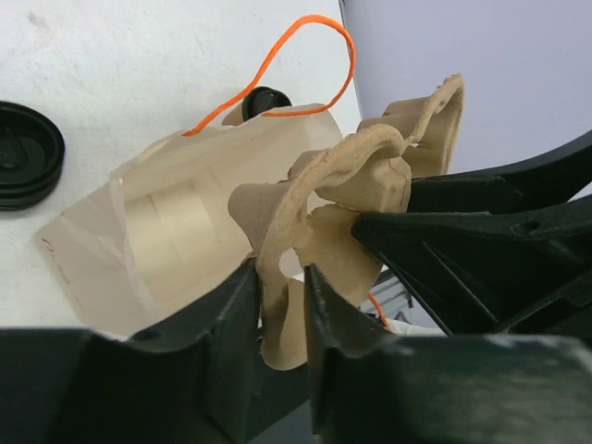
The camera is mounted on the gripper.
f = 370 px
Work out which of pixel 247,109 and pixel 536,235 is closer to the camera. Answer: Pixel 536,235 is closer.
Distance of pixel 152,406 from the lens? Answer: Looks like 2.1 inches.
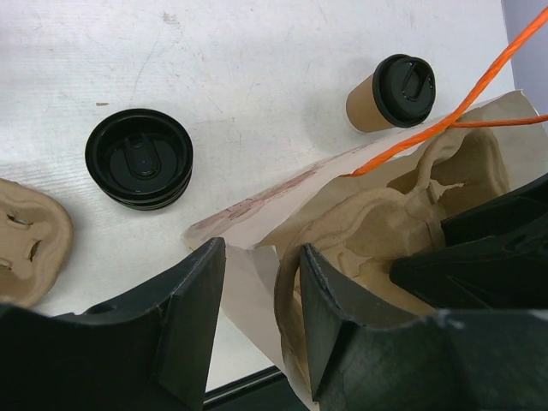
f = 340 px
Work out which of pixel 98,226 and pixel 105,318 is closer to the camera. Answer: Pixel 105,318 is closer.
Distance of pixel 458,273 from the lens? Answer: Looks like 6.5 inches.
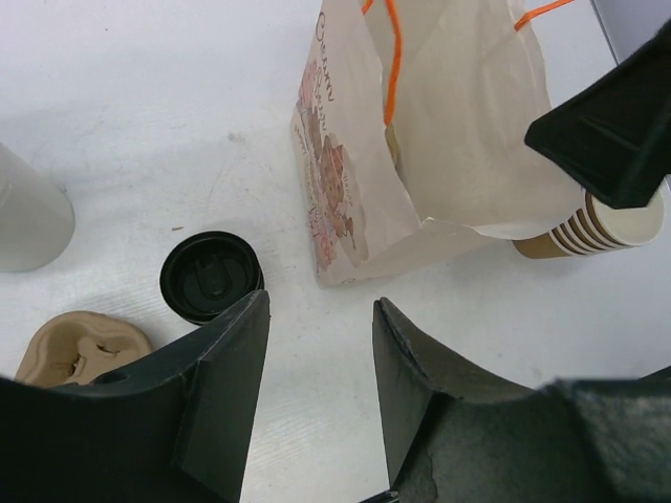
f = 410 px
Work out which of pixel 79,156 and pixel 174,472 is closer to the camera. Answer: Pixel 174,472 is closer.
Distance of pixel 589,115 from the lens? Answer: Looks like 7.3 inches.
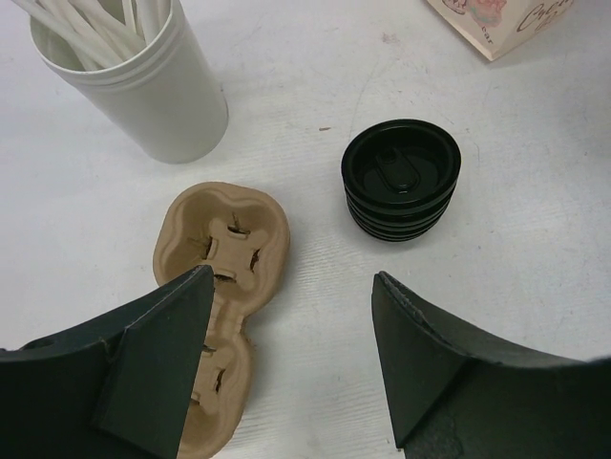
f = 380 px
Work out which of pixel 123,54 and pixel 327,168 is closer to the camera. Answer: Pixel 123,54 is closer.
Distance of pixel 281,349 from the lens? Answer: Looks like 13.7 inches.
